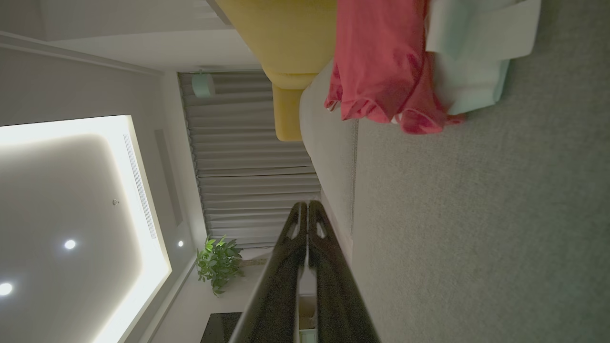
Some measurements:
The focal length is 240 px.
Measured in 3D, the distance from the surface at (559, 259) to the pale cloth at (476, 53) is 0.10 m.
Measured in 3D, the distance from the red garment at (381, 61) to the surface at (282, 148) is 3.61 m.
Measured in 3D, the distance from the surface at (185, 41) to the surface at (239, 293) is 2.96 m.
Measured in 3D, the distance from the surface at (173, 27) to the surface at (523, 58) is 1.98 m.
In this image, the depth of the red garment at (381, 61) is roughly 0.16 m.
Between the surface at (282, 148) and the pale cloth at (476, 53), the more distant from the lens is the surface at (282, 148).
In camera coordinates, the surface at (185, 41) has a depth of 1.75 m.
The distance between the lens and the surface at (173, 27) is 1.50 m.
